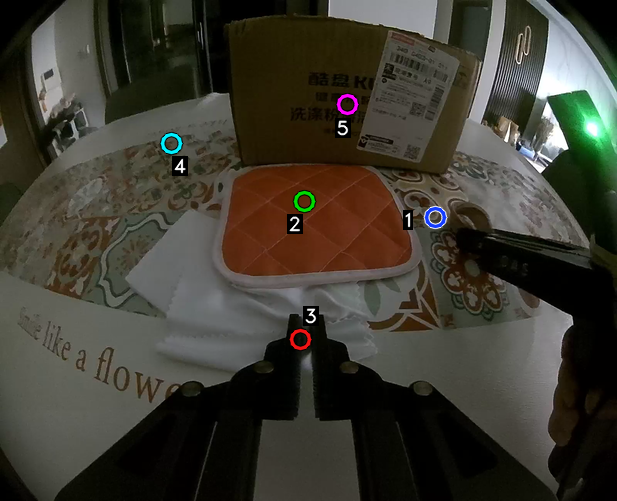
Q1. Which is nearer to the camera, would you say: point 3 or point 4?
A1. Point 3.

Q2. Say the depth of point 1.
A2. 0.192 m.

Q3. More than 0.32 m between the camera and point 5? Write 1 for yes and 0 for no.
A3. 0

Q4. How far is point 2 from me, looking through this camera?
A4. 0.182 m.

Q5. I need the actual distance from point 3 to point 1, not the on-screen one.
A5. 0.171 m.

